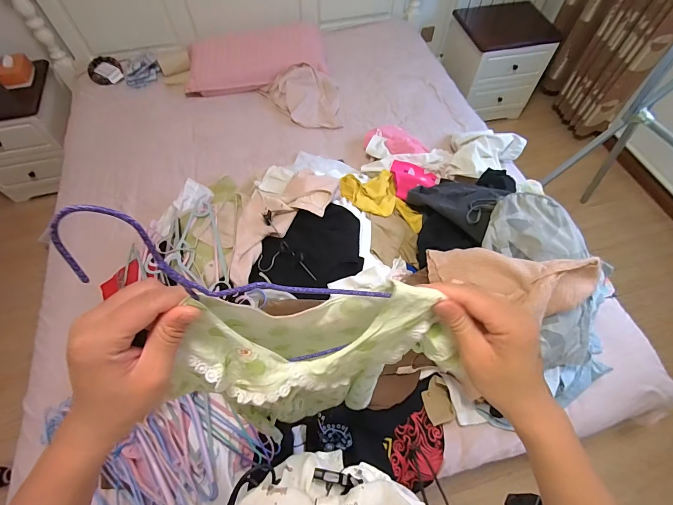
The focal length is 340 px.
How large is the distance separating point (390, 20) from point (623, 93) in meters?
1.259

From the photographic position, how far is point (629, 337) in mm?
1018

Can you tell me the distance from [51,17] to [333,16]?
127.2 centimetres

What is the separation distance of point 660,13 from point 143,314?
226.2 cm

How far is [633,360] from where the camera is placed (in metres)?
0.978

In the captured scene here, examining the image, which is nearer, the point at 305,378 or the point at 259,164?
the point at 305,378

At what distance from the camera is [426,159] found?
1289 mm

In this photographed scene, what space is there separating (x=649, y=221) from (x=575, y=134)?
24.76 inches

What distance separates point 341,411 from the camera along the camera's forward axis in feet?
2.844

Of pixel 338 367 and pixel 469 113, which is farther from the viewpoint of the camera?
pixel 469 113

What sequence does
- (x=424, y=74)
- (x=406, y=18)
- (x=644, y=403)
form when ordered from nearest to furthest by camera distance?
(x=644, y=403), (x=424, y=74), (x=406, y=18)

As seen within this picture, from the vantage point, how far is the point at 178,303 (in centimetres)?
25.2

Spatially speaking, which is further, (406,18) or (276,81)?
(406,18)

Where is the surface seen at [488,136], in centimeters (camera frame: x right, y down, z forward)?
(55.8, -42.4, 124.8)

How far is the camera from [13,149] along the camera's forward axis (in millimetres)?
1517

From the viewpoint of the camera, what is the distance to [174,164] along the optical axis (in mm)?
1354

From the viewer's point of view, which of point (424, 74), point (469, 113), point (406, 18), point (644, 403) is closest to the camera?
point (644, 403)

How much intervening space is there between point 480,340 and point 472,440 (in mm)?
758

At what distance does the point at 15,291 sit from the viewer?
134.2 centimetres

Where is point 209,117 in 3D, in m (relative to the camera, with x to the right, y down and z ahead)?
(-0.554, -0.588, 1.479)

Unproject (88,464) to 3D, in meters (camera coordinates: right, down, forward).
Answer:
(-0.182, 0.155, 0.249)

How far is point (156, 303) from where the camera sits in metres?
0.243

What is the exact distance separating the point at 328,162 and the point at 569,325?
38.01 inches
